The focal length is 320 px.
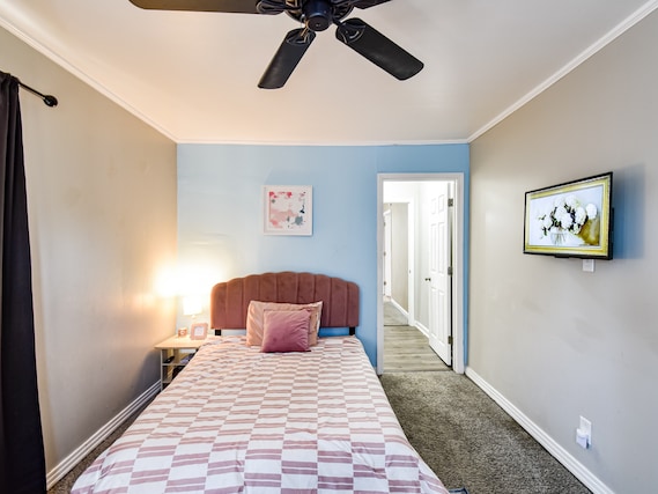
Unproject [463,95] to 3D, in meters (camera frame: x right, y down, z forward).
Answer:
(1.00, -1.13, 2.41)

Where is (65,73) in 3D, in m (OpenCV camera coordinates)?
(-1.61, -1.06, 1.97)

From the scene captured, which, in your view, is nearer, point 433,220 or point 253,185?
point 253,185

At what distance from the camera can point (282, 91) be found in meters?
2.32

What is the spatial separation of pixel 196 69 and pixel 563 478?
337 cm

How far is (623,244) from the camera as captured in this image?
1.66 metres

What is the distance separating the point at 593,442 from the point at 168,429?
2.30 meters

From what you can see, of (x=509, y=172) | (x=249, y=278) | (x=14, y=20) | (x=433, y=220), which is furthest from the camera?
(x=433, y=220)

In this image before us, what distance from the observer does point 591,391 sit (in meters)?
1.86

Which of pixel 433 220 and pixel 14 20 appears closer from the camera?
pixel 14 20

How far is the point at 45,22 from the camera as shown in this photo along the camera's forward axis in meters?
1.63

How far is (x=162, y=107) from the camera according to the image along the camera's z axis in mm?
2618

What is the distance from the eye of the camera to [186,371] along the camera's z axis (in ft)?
7.42

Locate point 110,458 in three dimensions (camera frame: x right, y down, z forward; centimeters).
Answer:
(-93, 90, 137)

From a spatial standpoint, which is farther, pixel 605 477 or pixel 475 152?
pixel 475 152

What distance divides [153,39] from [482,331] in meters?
3.42

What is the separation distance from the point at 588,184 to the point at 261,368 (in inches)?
92.2

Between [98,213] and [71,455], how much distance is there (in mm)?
1541

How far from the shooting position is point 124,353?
2.53m

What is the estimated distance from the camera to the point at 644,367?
1554 mm

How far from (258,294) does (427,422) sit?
6.16ft

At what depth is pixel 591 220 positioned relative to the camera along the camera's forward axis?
177 centimetres

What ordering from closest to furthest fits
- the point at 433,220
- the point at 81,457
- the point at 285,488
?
the point at 285,488 < the point at 81,457 < the point at 433,220
